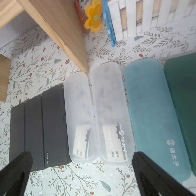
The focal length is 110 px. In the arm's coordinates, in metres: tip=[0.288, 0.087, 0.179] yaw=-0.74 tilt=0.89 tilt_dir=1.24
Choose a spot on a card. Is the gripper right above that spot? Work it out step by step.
Card: at (115, 140)
Going straight down, the gripper lands at: (116, 145)
Error right in the picture ≈ -0.002 m
Error up in the picture ≈ 0.009 m
Picture right, in the arm's axes = (cos(yaw), sin(yaw)) = (cos(-0.74), sin(-0.74)) = (0.738, -0.674)
Picture up, in the arm's axes = (-sin(yaw), cos(yaw)) = (0.674, 0.738)
Move = error right · picture right + error up · picture up = -0.002 · (0.738, -0.674) + 0.009 · (0.674, 0.738) = (0.005, 0.008) m
Goal = tip + move = (0.288, 0.087) + (0.005, 0.008) = (0.293, 0.095) m
Distance to move = √(0.005² + 0.008²) = 0.009 m
Lined up (within 0.02 m)? 0.009 < 0.02, so yes
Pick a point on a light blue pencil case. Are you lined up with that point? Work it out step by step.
Light blue pencil case: at (152, 110)
Going straight down, the gripper lands at: (116, 145)
Error right in the picture ≈ 0.078 m
Error up in the picture ≈ 0.064 m
Picture right, in the arm's axes = (cos(yaw), sin(yaw)) = (cos(-0.74), sin(-0.74)) = (0.738, -0.674)
Picture up, in the arm's axes = (-sin(yaw), cos(yaw)) = (0.674, 0.738)
Move = error right · picture right + error up · picture up = 0.078 · (0.738, -0.674) + 0.064 · (0.674, 0.738) = (0.101, -0.005) m
Goal = tip + move = (0.288, 0.087) + (0.101, -0.005) = (0.389, 0.082) m
Distance to move = √(0.101² + (-0.005)²) = 0.101 m
Lined up (within 0.02 m)? 0.101 ≥ 0.02, so no
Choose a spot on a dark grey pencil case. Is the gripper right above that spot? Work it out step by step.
Dark grey pencil case: at (53, 122)
Going straight down, the gripper lands at: (116, 145)
Error right in the picture ≈ -0.167 m
Error up in the picture ≈ 0.052 m
Picture right, in the arm's axes = (cos(yaw), sin(yaw)) = (cos(-0.74), sin(-0.74)) = (0.738, -0.674)
Picture up, in the arm's axes = (-sin(yaw), cos(yaw)) = (0.674, 0.738)
Move = error right · picture right + error up · picture up = -0.167 · (0.738, -0.674) + 0.052 · (0.674, 0.738) = (-0.088, 0.151) m
Goal = tip + move = (0.288, 0.087) + (-0.088, 0.151) = (0.200, 0.238) m
Distance to move = √((-0.088)² + 0.151²) = 0.175 m
Lined up (within 0.02 m)? 0.175 ≥ 0.02, so no
